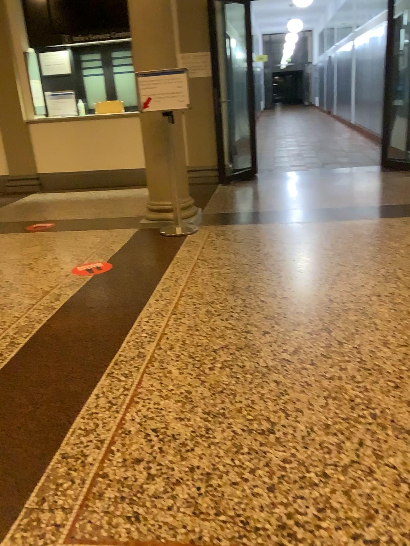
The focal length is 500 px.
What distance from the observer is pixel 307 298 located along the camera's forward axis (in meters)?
2.93

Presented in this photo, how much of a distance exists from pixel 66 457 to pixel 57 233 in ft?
10.8

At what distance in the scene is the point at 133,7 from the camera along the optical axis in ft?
13.9

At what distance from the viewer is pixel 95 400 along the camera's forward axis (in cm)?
209

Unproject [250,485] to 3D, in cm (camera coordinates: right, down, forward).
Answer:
(14, 66, 157)

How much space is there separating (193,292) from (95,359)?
34.8 inches

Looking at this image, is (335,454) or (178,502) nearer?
(178,502)

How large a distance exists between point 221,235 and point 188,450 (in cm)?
267

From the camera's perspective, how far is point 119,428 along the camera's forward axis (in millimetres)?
1894

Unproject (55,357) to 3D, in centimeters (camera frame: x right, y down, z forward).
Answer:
(-73, 41, 246)

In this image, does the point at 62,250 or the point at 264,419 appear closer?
the point at 264,419

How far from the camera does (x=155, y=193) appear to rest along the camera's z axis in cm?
477

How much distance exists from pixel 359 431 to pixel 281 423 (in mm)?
277

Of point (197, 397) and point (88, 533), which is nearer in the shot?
point (88, 533)

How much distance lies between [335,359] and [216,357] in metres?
0.54

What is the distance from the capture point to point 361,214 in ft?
14.9

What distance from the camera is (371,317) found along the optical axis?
2622mm

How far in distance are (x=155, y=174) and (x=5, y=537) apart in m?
3.61

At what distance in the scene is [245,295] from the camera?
3.03 m

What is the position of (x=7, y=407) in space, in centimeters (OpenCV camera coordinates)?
(-81, 55, 209)

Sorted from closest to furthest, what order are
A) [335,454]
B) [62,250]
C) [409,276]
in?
[335,454] < [409,276] < [62,250]

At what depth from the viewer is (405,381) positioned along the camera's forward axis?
204 centimetres

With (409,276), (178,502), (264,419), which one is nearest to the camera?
(178,502)
